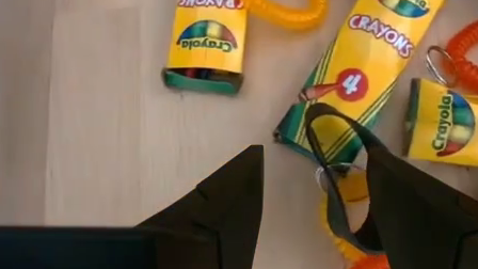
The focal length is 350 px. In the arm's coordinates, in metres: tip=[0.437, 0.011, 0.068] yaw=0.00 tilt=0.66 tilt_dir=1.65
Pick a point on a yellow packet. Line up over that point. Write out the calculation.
Yellow packet: pixel (471, 130)
Where the gripper would land: (309, 176)
Offset right in the picture: about 0.068 m
Offset up in the picture: about 0.015 m
Picture right, in the arm's axes = (cos(yaw), sin(yaw)) = (cos(0.00), sin(0.00)) = (1.000, 0.000)
Picture up, in the arm's axes = (-sin(yaw), cos(yaw)) = (0.000, 1.000)
Move = offset right * picture right + offset up * picture up = 0.068 * (1.000, 0.000) + 0.015 * (0.000, 1.000) = (0.068, 0.015) m
Target = tip + move = (0.437, 0.011) + (0.068, 0.015) = (0.505, 0.026) m
Length of the move = sqrt(0.068^2 + 0.015^2) = 0.070 m
Lined up already (within 0.02 m)? 0.070 >= 0.02, so no
